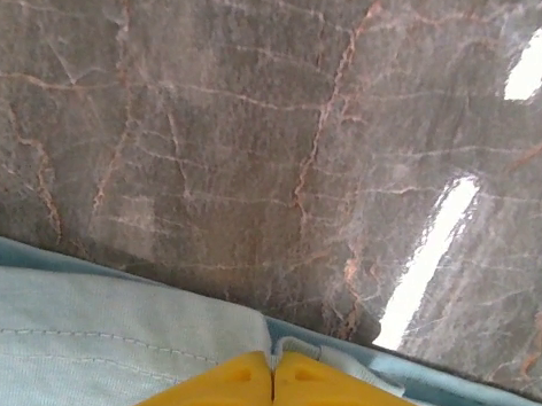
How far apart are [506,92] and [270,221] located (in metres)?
0.053

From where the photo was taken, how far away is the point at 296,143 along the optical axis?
0.089 meters

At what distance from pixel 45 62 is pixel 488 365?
4.65 inches

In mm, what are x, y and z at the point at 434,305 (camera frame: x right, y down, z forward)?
(37, 23, 102)

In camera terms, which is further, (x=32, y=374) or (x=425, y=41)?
(x=32, y=374)

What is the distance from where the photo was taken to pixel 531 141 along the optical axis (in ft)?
0.289

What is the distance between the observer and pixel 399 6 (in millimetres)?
79

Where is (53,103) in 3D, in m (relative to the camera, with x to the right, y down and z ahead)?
(-0.042, -0.019, 0.086)

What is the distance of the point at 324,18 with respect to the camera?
80mm

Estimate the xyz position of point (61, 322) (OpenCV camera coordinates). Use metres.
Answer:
(-0.046, 0.026, 0.098)

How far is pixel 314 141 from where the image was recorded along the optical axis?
0.290 ft

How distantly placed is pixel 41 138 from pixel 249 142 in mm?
41

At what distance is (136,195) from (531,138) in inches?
3.16

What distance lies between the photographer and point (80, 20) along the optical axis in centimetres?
8.1

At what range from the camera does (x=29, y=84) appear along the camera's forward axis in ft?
0.279

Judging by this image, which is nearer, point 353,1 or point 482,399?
point 353,1

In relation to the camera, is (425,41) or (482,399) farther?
(482,399)

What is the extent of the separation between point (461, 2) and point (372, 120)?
0.025m

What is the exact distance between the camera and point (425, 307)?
10.2cm

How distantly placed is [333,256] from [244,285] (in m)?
0.021

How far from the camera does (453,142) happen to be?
0.088 m
